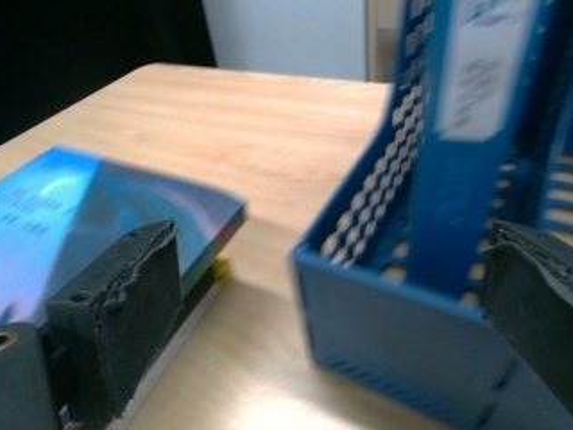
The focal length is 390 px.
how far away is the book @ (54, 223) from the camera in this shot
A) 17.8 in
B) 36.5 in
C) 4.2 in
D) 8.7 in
D) 8.7 in

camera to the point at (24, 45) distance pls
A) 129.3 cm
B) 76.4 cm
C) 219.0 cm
A) 129.3 cm

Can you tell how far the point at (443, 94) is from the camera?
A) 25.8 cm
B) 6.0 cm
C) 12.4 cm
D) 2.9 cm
C) 12.4 cm

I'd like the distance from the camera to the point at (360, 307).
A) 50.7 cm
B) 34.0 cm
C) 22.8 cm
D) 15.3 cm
D) 15.3 cm

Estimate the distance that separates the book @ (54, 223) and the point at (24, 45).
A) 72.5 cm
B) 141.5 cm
B) 141.5 cm

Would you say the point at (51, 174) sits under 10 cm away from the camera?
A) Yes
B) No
B) No

